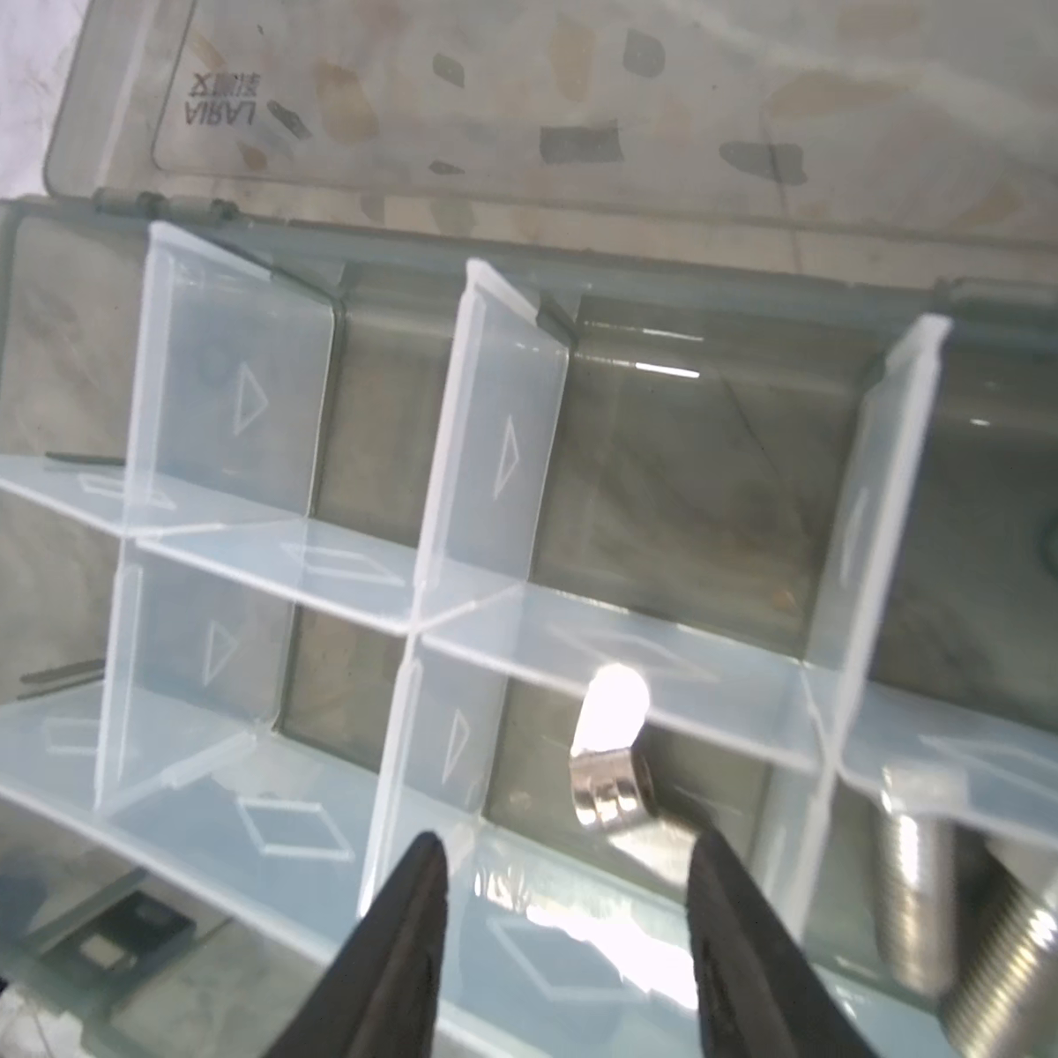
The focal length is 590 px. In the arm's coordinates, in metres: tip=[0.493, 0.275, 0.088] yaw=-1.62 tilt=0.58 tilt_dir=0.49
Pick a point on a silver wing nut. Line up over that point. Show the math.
Silver wing nut: pixel (610, 768)
Where the gripper would land: (637, 757)
Offset right in the picture: about -0.006 m
Offset up in the picture: about -0.002 m
Picture right, in the arm's axes = (cos(yaw), sin(yaw)) = (cos(-1.62), sin(-1.62)) = (-0.049, -0.999)
Picture up, in the arm's axes = (-sin(yaw), cos(yaw)) = (0.999, -0.049)
Move = offset right * picture right + offset up * picture up = -0.006 * (-0.049, -0.999) + (-0.002) * (0.999, -0.049) = (-0.002, 0.006) m
New position = tip + move = (0.493, 0.275) + (-0.002, 0.006) = (0.491, 0.281) m
Distance to move = sqrt((-0.002)^2 + 0.006^2) = 0.006 m
Already lined up (within 0.02 m)? 0.006 < 0.02, so yes
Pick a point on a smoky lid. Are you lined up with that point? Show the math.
Smoky lid: pixel (558, 108)
Where the gripper would land: (637, 757)
Offset right in the picture: about -0.022 m
Offset up in the picture: about 0.153 m
Picture right, in the arm's axes = (cos(yaw), sin(yaw)) = (cos(-1.62), sin(-1.62)) = (-0.049, -0.999)
Picture up, in the arm's axes = (-sin(yaw), cos(yaw)) = (0.999, -0.049)
Move = offset right * picture right + offset up * picture up = -0.022 * (-0.049, -0.999) + 0.153 * (0.999, -0.049) = (0.154, 0.014) m
New position = tip + move = (0.493, 0.275) + (0.154, 0.014) = (0.647, 0.289) m
Distance to move = sqrt(0.154^2 + 0.014^2) = 0.155 m
Lined up (within 0.02 m)? 0.155 >= 0.02, so no
